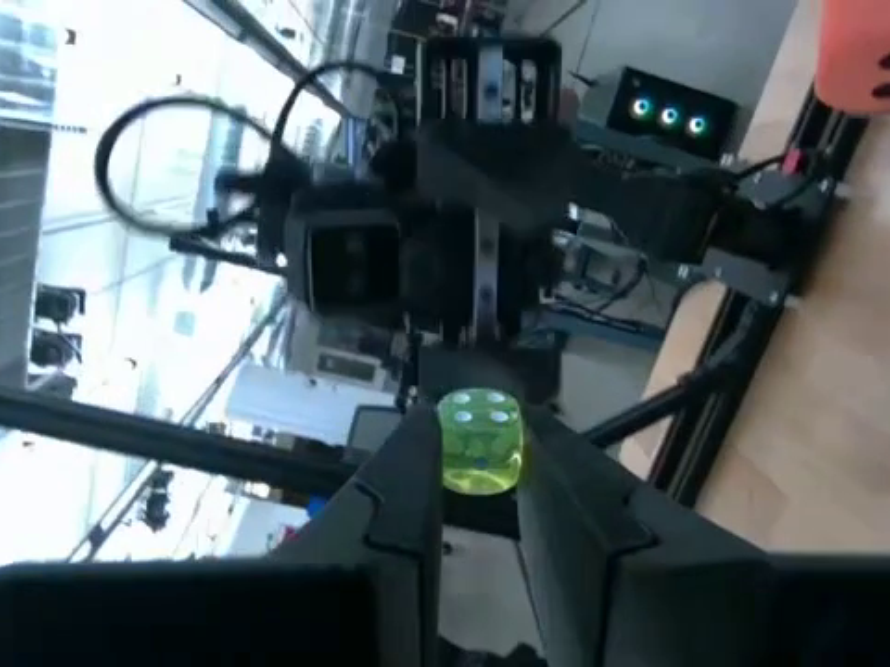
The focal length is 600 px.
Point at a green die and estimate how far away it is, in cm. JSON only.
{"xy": [481, 445], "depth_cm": 9.9}
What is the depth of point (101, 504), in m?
3.701
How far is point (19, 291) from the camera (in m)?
2.662
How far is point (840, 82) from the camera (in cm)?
36.7
